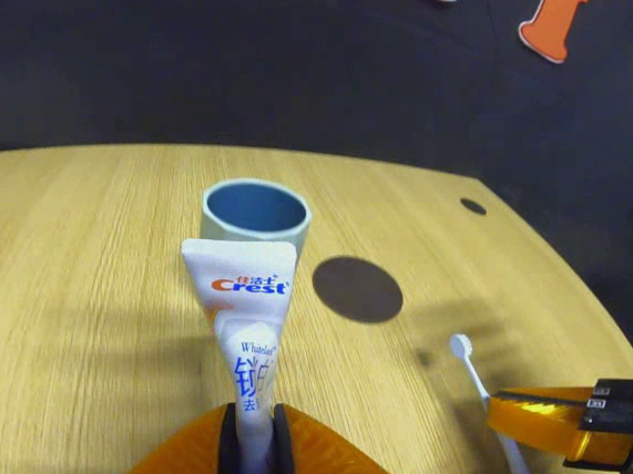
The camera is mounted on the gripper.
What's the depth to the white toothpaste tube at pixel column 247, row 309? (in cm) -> 13.6cm
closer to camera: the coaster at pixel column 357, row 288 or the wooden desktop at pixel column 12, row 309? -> the wooden desktop
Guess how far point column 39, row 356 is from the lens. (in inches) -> 7.1in
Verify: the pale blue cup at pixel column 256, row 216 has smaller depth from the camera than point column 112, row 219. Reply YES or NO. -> YES
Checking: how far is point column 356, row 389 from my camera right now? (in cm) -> 23.6cm
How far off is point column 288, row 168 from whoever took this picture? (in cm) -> 52.9cm
